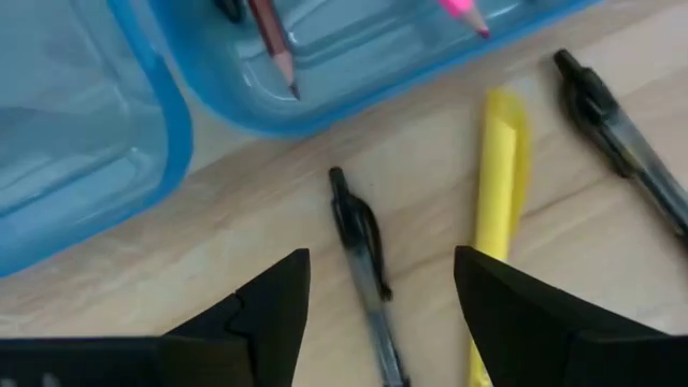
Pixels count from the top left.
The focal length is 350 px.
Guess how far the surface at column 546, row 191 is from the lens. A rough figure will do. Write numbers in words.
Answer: Thirteen centimetres.
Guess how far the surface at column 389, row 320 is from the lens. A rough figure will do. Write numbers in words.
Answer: Fourteen centimetres.
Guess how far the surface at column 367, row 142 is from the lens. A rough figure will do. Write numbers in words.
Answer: Thirteen centimetres.
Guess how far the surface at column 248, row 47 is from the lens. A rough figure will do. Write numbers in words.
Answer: Twelve centimetres.
